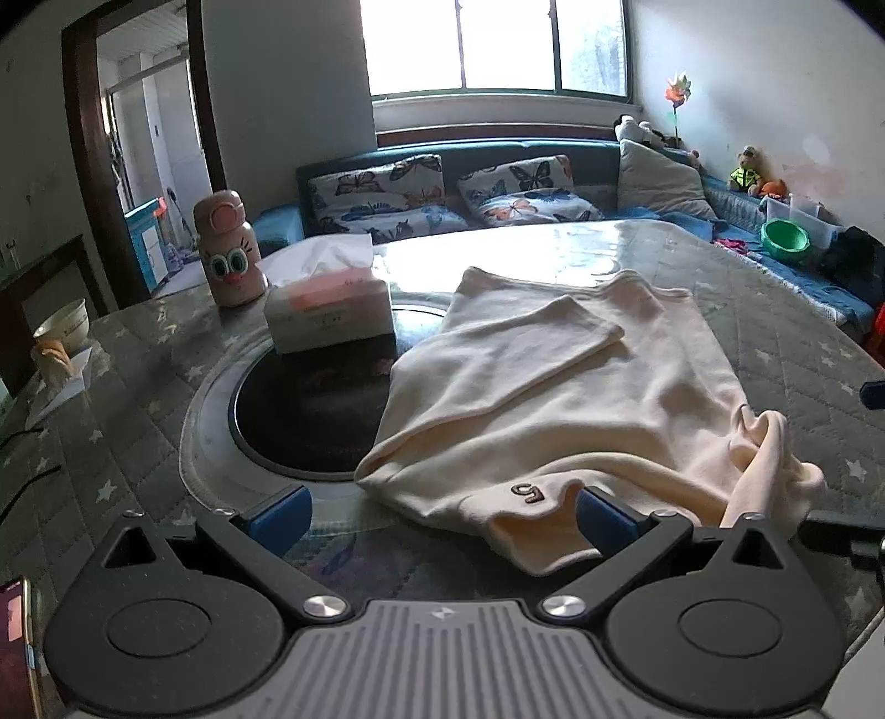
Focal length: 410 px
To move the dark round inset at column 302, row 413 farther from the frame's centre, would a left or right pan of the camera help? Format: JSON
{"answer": "right"}
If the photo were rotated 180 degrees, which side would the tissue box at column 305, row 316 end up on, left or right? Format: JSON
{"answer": "right"}
